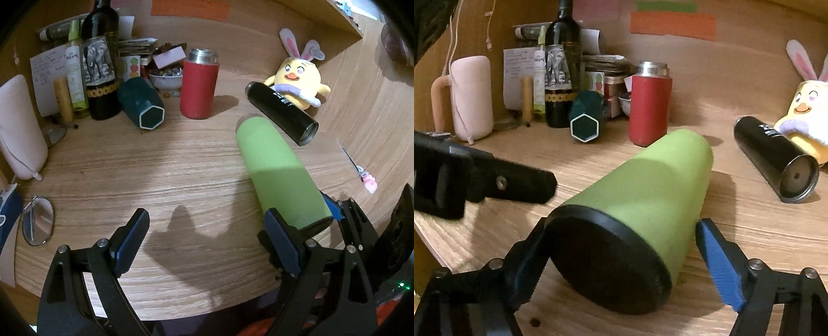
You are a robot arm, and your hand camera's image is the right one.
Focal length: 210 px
Operator: Given 180 mm, is the surface at (631,286) nearer the camera than that? (yes/no)
Robot: yes
Operator: So how far away from us is the black cylinder at (777,159) in this picture?
Robot: Its depth is about 195 mm.
Operator: Please report the distance between the lens and the surface at (668,169).
Robot: I'd say 119 mm.
Operator: What's the camera's distance to the surface at (522,89)?
Robot: Estimated at 406 mm.
Operator: Taking the surface at (507,198) as the closer one, how much farther is the surface at (791,267)?
Robot: It's 23 mm deeper.
Operator: What's the camera's distance to the surface at (780,279)?
Robot: Estimated at 59 mm.
Operator: what depth is the surface at (625,52) at
Robot: Looks like 469 mm.
Operator: Taking depth into account, what's the distance between the surface at (791,267) and the black cylinder at (777,159)?
Robot: It's about 133 mm.
